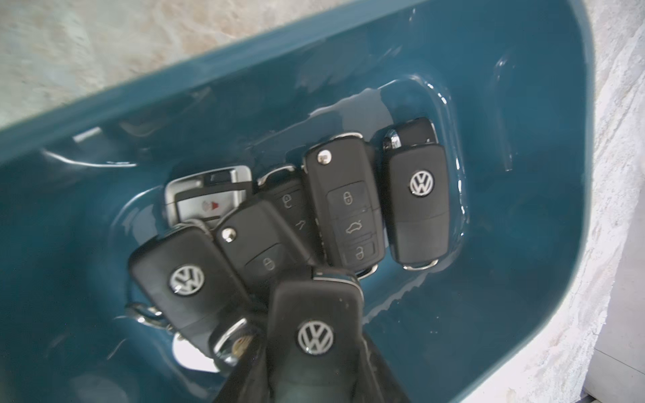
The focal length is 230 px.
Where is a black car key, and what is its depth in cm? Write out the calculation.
Pixel: (417, 209)
Endpoints: (384, 195), (448, 192)
Size in pixels = sqrt((448 - 384)**2 + (195 - 192)**2) = 64 px
Physical size ~ 3.2 cm
Depth = focal length * physical size / size in pixels = 230 * 3.2 / 64 = 11.5 cm
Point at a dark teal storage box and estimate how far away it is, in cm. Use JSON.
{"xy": [484, 66], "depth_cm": 11.8}
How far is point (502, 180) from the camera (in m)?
0.14
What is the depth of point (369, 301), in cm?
15.5
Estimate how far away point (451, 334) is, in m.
0.14
